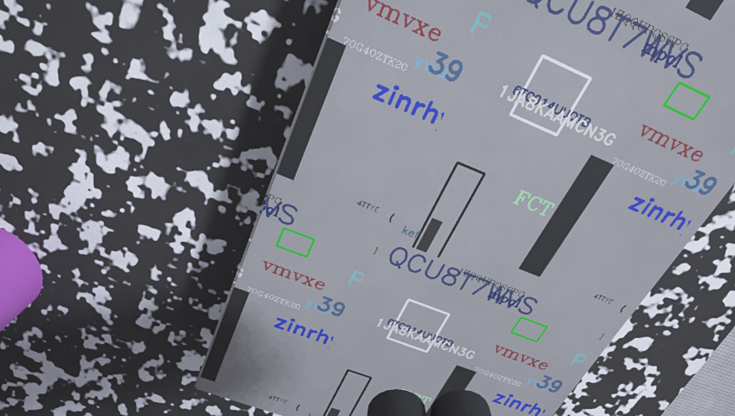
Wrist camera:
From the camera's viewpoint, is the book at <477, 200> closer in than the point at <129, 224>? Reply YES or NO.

YES.

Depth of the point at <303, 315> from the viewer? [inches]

Around 7.7 in.

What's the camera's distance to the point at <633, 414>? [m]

Approximately 0.257 m.

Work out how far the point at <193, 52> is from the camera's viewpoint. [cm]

I'd say 18.5 cm.

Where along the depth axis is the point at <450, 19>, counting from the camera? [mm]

Depth: 152 mm.

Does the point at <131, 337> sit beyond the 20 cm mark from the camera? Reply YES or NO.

YES.

